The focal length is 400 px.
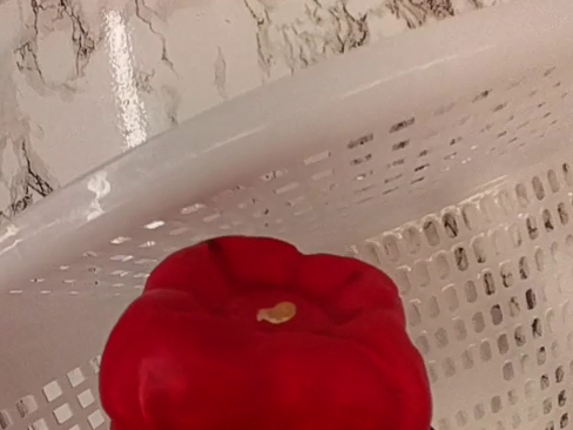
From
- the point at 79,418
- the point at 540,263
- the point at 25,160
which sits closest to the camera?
the point at 79,418

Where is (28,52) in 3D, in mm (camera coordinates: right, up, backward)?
(-149, 97, -191)

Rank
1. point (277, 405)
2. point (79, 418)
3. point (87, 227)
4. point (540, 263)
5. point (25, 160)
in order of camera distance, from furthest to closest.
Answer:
point (25, 160), point (540, 263), point (79, 418), point (87, 227), point (277, 405)

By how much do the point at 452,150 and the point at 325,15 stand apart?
3.92 inches

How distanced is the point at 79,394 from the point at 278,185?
128 millimetres

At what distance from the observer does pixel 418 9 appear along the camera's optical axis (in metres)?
0.17

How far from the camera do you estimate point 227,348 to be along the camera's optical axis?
0.06 m

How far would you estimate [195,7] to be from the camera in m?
0.18

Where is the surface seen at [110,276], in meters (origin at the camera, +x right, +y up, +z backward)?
(-0.054, -0.019, -0.116)

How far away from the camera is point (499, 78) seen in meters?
0.07

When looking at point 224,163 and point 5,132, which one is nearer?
point 224,163

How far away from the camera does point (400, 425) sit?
0.203 ft

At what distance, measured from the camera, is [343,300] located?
82 millimetres

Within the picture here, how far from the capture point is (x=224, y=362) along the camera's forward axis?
0.06 m

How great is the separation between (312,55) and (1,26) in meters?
0.20

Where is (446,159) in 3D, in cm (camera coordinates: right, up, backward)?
(5.2, 1.8, -12.4)

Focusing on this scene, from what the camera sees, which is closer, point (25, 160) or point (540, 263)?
point (540, 263)

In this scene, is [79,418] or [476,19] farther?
[79,418]

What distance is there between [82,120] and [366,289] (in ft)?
0.57

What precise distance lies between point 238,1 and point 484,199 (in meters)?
0.15

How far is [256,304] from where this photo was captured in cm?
7.7

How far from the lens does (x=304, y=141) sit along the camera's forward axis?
0.08m

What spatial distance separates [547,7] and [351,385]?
8.5 cm
